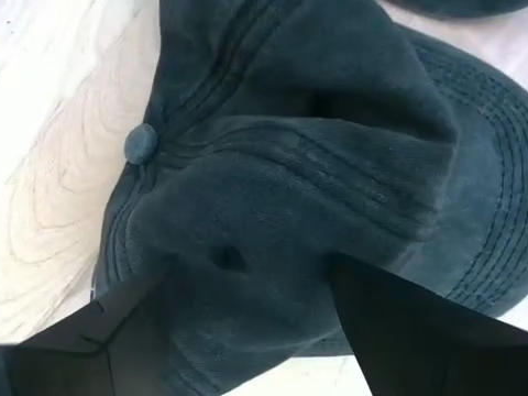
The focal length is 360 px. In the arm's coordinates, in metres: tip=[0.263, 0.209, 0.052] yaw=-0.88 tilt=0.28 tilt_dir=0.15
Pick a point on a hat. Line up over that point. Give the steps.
Hat: at (334, 138)
Going straight down, the gripper lands at: (244, 257)
Offset right in the picture ≈ 0.029 m
Offset up in the picture ≈ 0.038 m
Picture right, in the arm's axes = (cos(yaw), sin(yaw)) = (cos(-0.88), sin(-0.88)) = (0.637, -0.771)
Picture up, in the arm's axes = (-sin(yaw), cos(yaw)) = (0.771, 0.637)
Move = offset right * picture right + offset up * picture up = 0.029 * (0.637, -0.771) + 0.038 * (0.771, 0.637) = (0.048, 0.002) m
Target = tip + move = (0.263, 0.209) + (0.048, 0.002) = (0.311, 0.211) m
Distance to move = sqrt(0.048^2 + 0.002^2) = 0.048 m
Lined up before moving (within 0.02 m)? 0.048 >= 0.02, so no
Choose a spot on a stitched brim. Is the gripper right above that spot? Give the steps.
Stitched brim: at (483, 262)
Going straight down, the gripper lands at: (244, 257)
Offset right in the picture ≈ 0.116 m
Offset up in the picture ≈ -0.014 m
Picture right, in the arm's axes = (cos(yaw), sin(yaw)) = (cos(-0.88), sin(-0.88)) = (0.637, -0.771)
Picture up, in the arm's axes = (-sin(yaw), cos(yaw)) = (0.771, 0.637)
Move = offset right * picture right + offset up * picture up = 0.116 * (0.637, -0.771) + (-0.014) * (0.771, 0.637) = (0.063, -0.098) m
Target = tip + move = (0.263, 0.209) + (0.063, -0.098) = (0.326, 0.111) m
Distance to move = sqrt(0.063^2 + (-0.098)^2) = 0.117 m
Lined up (within 0.02 m)? 0.117 >= 0.02, so no
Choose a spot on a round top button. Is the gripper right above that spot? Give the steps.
Round top button: at (141, 141)
Going straight down, the gripper lands at: (244, 257)
Offset right in the picture ≈ -0.035 m
Offset up in the picture ≈ 0.039 m
Picture right, in the arm's axes = (cos(yaw), sin(yaw)) = (cos(-0.88), sin(-0.88)) = (0.637, -0.771)
Picture up, in the arm's axes = (-sin(yaw), cos(yaw)) = (0.771, 0.637)
Move = offset right * picture right + offset up * picture up = -0.035 * (0.637, -0.771) + 0.039 * (0.771, 0.637) = (0.008, 0.052) m
Target = tip + move = (0.263, 0.209) + (0.008, 0.052) = (0.271, 0.261) m
Distance to move = sqrt(0.008^2 + 0.052^2) = 0.053 m
Lined up (within 0.02 m)? 0.053 >= 0.02, so no
